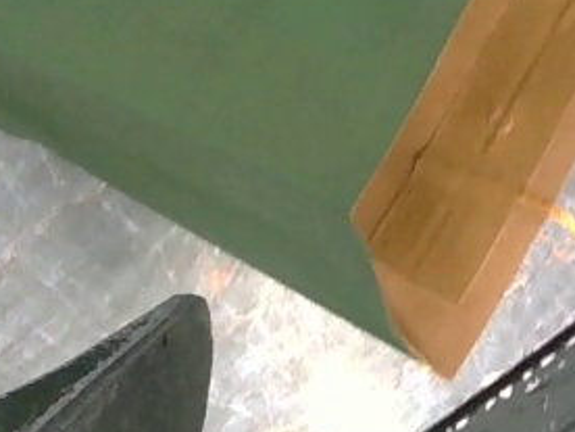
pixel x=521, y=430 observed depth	524 mm
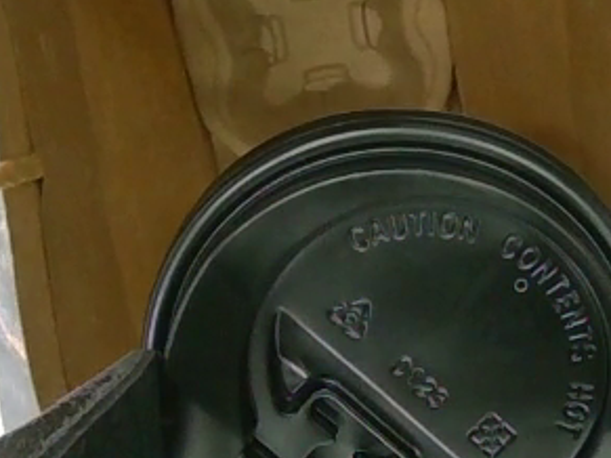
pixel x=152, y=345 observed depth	145 mm
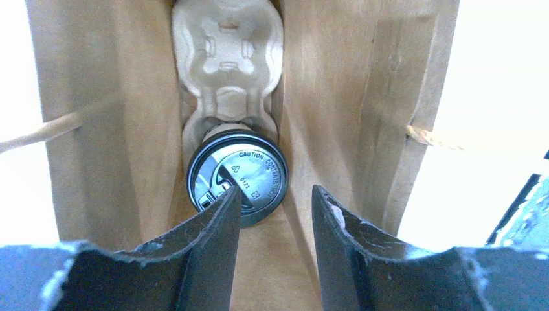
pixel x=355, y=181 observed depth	142 mm
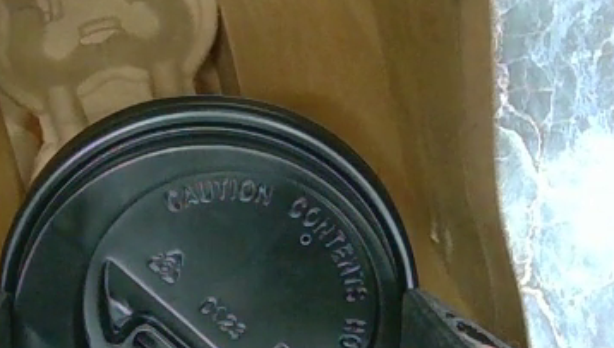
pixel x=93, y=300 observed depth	138 mm
